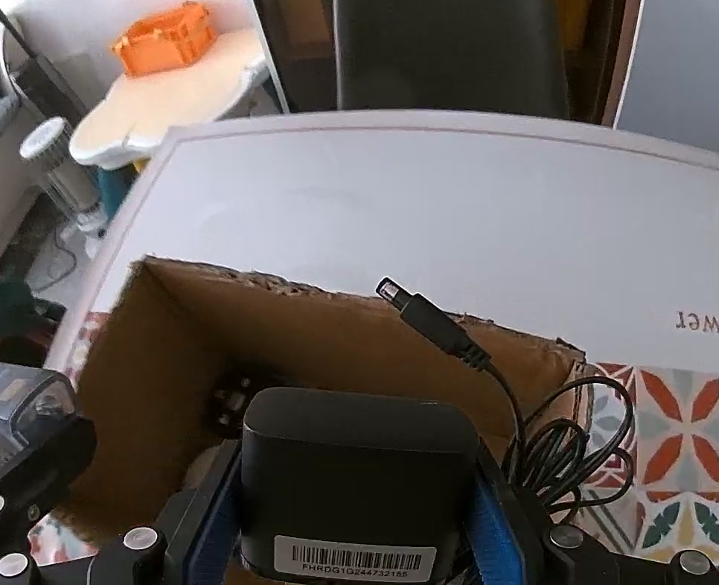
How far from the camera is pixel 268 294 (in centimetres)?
21.4

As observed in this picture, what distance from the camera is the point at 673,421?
0.921 ft

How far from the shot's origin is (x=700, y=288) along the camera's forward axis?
1.099 ft

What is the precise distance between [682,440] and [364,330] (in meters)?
0.265

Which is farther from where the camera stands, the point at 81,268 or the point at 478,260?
the point at 81,268

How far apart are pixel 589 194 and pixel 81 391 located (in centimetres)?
44.9

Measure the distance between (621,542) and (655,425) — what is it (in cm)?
9.2

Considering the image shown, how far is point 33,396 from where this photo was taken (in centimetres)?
12.4

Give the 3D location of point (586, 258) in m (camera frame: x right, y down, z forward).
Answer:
(0.199, -0.033, 0.369)

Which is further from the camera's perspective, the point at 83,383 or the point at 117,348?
the point at 117,348

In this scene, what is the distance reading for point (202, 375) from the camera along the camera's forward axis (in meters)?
0.303

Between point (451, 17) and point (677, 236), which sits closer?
point (677, 236)

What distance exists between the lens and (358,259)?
1.322 feet

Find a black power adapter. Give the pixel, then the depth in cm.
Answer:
(357, 475), 9.1 cm

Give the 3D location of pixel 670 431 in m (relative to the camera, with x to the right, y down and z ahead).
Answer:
(0.236, 0.099, 0.277)

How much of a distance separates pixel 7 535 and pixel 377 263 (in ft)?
1.140

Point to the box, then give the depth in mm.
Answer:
(167, 341), 263 mm

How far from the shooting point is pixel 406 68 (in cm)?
71.9

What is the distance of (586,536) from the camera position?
0.229 feet
